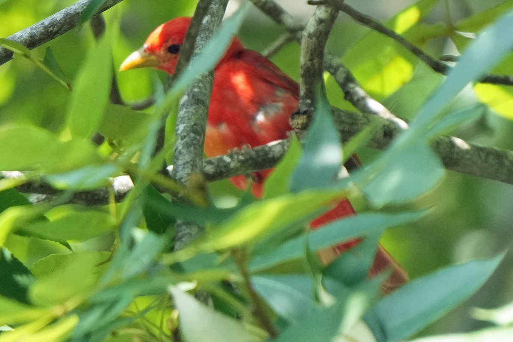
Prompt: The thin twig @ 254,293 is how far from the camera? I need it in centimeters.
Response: 46.4cm

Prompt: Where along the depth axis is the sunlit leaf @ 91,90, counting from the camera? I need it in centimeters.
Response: 46.7cm

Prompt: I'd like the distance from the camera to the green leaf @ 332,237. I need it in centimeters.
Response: 45.8cm

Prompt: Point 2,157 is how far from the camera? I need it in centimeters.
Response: 44.8cm

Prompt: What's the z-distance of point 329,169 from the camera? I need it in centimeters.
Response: 44.8cm

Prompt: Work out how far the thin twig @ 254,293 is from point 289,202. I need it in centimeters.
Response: 6.5cm

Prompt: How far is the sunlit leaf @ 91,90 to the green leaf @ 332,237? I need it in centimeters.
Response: 12.5cm

